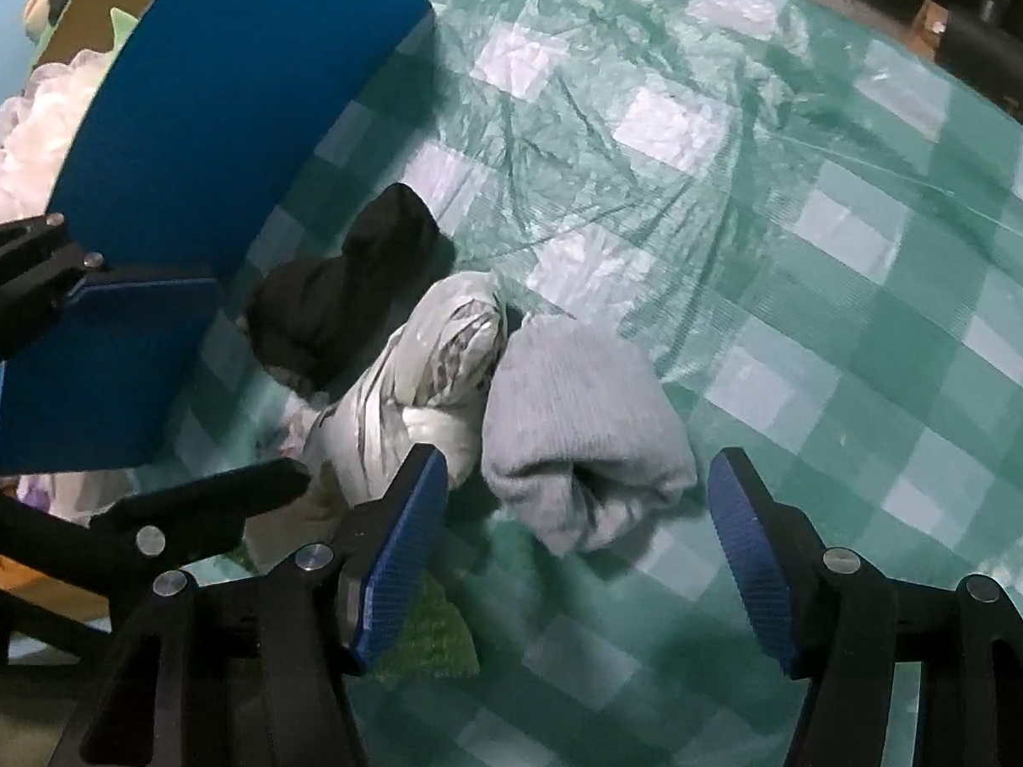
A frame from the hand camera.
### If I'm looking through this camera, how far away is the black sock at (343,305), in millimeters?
154 mm

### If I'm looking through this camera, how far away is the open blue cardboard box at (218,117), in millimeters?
149 mm

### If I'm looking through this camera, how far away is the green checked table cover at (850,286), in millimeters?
142 mm

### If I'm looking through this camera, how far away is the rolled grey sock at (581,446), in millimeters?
110 mm

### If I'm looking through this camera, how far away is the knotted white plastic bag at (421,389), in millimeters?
138 mm

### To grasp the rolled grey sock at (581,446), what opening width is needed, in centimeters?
5.0 cm

